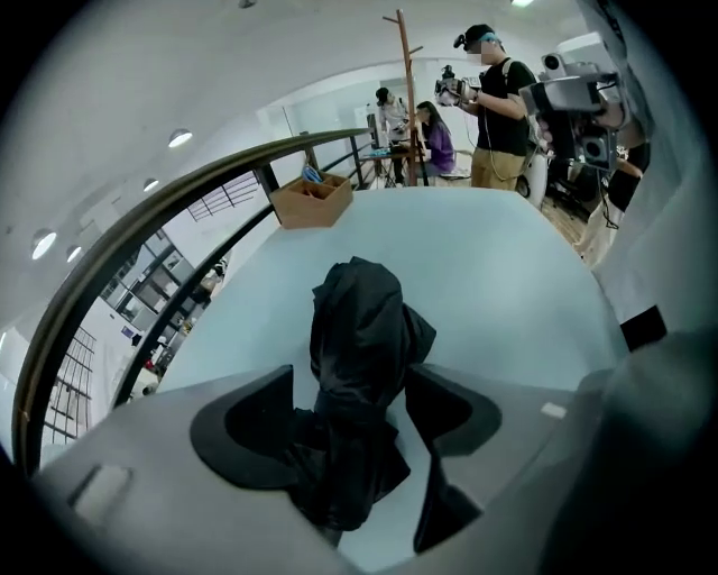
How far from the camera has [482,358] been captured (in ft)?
0.510

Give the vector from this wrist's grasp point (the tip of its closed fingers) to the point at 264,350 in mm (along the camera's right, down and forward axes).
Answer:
(-146, 47, 117)

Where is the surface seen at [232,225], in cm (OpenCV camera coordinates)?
(-352.2, -168.4, 406.8)

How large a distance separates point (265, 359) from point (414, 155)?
1372mm

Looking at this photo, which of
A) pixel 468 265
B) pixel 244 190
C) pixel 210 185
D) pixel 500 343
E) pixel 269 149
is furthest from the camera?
pixel 244 190

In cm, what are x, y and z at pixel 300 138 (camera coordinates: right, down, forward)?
(-28.8, -74.7, 68.8)

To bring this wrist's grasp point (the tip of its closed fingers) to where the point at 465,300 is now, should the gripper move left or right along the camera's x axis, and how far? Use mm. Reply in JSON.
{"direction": "right", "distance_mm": 142}

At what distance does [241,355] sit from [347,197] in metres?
0.480

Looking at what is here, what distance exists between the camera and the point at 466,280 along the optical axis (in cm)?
23.2

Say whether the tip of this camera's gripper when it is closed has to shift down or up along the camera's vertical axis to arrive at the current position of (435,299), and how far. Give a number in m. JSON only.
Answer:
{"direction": "up", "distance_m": 0.032}

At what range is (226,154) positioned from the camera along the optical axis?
116.43 inches

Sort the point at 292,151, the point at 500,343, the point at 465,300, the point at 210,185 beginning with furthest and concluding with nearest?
the point at 292,151, the point at 210,185, the point at 465,300, the point at 500,343

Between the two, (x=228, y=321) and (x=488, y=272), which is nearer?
(x=488, y=272)

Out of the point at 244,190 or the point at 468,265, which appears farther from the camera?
the point at 244,190

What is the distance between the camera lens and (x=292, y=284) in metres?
0.312

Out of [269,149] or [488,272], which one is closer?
[488,272]

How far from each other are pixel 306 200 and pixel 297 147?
609 mm

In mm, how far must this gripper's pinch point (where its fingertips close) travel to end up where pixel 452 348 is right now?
122

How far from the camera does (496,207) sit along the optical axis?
0.360m

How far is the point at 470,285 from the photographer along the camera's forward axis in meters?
0.223

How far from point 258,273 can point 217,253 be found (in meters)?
0.221

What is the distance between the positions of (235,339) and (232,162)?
0.539 m

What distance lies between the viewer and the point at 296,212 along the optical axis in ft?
1.334

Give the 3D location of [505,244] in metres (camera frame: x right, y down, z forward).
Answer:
(0.292, -0.078, 0.265)

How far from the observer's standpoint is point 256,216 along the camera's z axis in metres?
0.558

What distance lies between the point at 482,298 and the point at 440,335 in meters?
0.089

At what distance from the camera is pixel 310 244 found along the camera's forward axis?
387 millimetres
